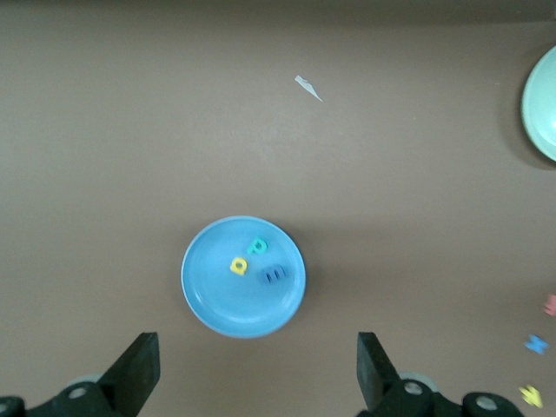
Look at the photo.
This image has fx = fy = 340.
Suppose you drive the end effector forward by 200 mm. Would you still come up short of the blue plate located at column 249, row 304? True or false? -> True.
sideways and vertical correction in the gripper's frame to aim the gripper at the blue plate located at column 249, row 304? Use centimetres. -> Move the gripper 4 cm left and 13 cm down.
